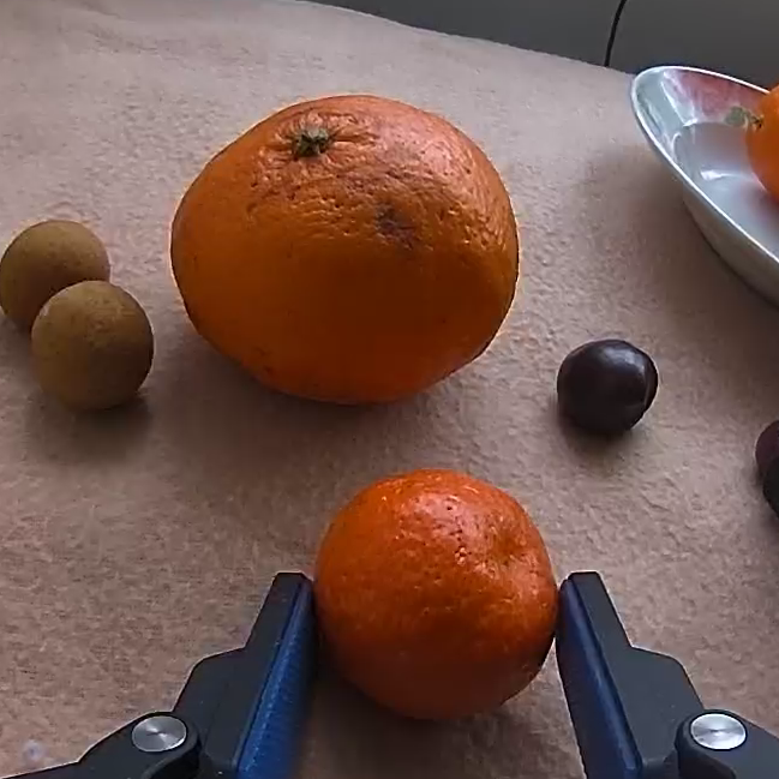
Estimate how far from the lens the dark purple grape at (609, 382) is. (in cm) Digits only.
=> 16.6
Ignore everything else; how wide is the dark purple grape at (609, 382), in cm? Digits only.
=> 2.2
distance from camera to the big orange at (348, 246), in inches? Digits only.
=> 4.9
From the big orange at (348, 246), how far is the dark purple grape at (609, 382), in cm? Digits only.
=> 7.2
